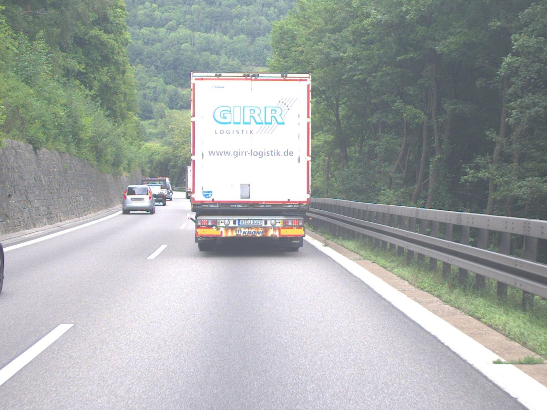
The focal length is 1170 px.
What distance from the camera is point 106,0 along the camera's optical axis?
7125cm

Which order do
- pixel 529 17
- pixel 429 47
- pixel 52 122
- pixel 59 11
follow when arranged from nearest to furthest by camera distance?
pixel 529 17, pixel 429 47, pixel 52 122, pixel 59 11

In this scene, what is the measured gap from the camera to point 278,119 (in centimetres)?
2420

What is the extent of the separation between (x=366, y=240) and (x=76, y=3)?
44.5 m

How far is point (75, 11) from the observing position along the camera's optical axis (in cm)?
7101

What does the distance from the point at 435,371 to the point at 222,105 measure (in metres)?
14.9

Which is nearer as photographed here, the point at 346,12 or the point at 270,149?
the point at 270,149

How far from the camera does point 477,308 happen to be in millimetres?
14763

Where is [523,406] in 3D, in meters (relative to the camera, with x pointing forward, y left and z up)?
(8.39, -1.80, -1.44)

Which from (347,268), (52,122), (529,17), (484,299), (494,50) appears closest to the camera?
(484,299)

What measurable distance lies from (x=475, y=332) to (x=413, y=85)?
38210 millimetres

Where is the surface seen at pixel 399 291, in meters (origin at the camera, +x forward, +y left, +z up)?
(17.71, -1.90, -1.30)

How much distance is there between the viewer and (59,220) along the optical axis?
44199 mm

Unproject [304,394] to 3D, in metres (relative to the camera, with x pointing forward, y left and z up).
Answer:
(8.82, -0.23, -1.42)

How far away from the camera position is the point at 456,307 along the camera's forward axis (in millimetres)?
15228

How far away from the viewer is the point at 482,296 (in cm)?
1621

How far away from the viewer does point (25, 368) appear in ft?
33.2

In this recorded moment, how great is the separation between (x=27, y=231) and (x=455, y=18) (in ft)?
53.0

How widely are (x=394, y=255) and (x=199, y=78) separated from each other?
6.11 metres

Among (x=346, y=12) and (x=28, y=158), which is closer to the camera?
(x=28, y=158)

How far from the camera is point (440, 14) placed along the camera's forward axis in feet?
122

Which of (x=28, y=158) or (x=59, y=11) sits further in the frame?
(x=59, y=11)

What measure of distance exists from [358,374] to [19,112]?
3244 cm
